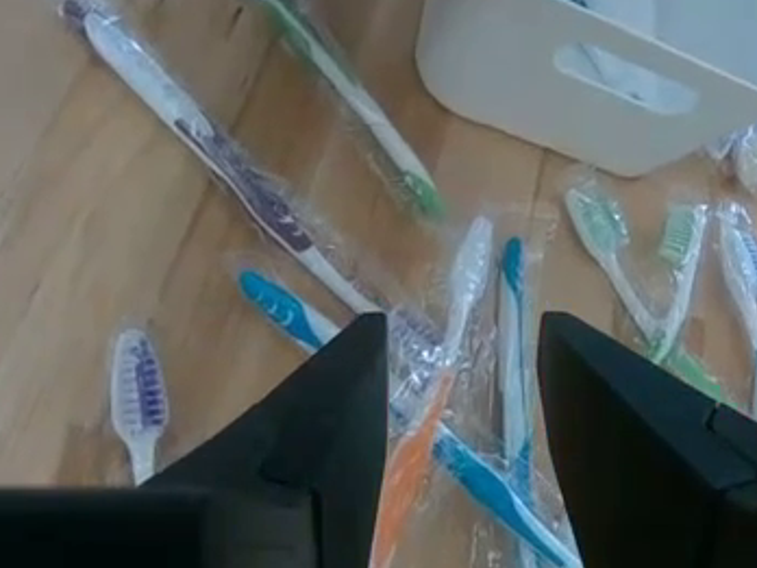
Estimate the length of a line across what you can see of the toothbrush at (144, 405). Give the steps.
Physical size ≈ 1.5 cm
Edge pixels: (112, 405), (166, 405)
Apparent size = 166 - 112 = 54 px
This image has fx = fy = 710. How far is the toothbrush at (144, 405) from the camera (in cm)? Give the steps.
Depth = focal length * physical size / apparent size = 710 * 1.5 / 54 = 19.7 cm
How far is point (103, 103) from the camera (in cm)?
23.6
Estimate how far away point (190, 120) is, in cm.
24.1
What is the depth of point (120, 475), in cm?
19.4
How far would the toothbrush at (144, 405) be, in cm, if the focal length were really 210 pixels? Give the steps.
Depth = focal length * physical size / apparent size = 210 * 1.5 / 54 = 5.8 cm
